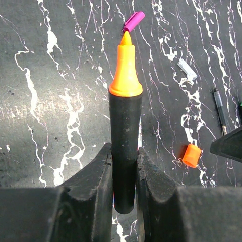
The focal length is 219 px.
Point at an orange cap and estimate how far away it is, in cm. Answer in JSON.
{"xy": [191, 155], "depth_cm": 34.9}
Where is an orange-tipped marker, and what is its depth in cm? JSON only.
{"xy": [125, 121], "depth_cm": 10.4}
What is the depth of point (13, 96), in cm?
23.6
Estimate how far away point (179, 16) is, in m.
0.378
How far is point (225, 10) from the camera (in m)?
0.449
